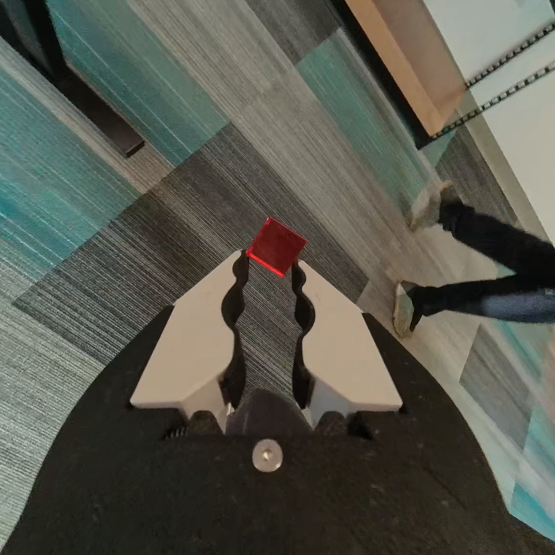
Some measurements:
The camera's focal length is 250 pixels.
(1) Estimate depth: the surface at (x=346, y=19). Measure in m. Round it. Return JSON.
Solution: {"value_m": 1.3}
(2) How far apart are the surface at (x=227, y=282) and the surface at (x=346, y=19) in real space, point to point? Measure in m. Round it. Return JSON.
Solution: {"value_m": 1.8}
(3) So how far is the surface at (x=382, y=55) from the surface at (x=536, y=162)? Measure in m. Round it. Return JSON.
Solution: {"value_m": 1.4}
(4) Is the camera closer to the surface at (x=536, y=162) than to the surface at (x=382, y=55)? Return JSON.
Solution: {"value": false}
